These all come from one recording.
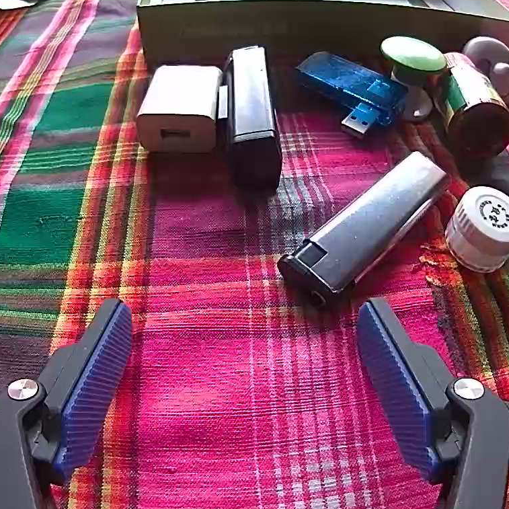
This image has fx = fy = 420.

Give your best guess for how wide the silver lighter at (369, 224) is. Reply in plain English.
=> My estimate is 2.1 cm.
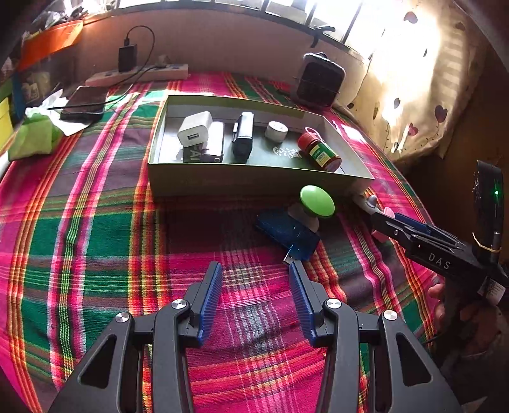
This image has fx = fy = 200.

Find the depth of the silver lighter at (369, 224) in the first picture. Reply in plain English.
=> About 13.6 cm from the camera.
